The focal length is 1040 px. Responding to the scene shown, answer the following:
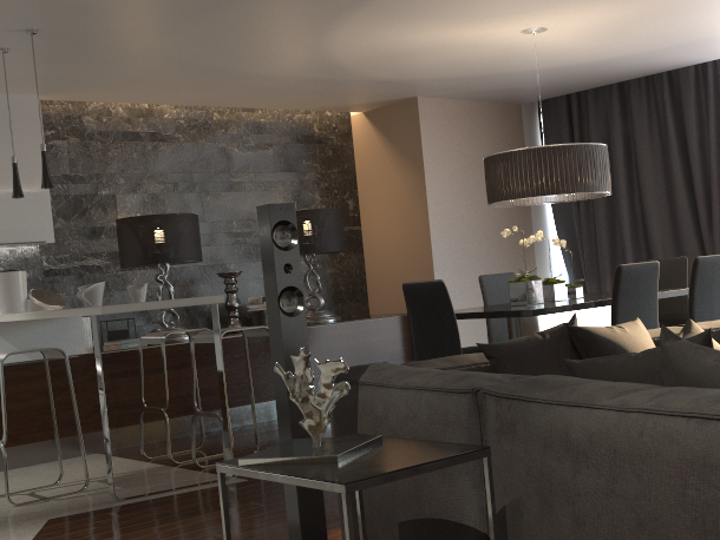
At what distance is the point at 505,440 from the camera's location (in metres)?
2.75

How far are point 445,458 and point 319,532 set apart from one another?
87 centimetres

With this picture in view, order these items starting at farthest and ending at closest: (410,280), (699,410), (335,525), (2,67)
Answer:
(410,280), (2,67), (335,525), (699,410)

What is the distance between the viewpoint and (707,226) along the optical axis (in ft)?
27.9

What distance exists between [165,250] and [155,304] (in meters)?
2.31

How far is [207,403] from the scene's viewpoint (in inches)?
305

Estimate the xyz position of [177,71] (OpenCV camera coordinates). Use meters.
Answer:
(-1.19, -1.31, 7.10)

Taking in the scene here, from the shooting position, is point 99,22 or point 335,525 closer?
point 335,525

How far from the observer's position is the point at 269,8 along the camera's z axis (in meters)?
5.67

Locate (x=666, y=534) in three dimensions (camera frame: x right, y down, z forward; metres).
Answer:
(0.66, 0.57, 2.17)

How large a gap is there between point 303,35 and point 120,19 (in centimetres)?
112

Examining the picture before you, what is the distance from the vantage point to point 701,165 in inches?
335

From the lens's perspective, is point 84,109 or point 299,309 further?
point 84,109

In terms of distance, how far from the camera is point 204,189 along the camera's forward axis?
8.64 meters

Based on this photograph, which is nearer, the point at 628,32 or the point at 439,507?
the point at 439,507

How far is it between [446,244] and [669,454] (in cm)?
670

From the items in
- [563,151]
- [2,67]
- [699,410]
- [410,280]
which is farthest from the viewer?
[410,280]

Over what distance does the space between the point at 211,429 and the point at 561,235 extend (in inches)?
152

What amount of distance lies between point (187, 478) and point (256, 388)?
6.88 ft

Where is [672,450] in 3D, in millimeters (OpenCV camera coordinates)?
(670, 390, 2169)

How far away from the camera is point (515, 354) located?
3821mm

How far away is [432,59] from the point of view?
728cm

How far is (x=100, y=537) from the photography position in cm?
467
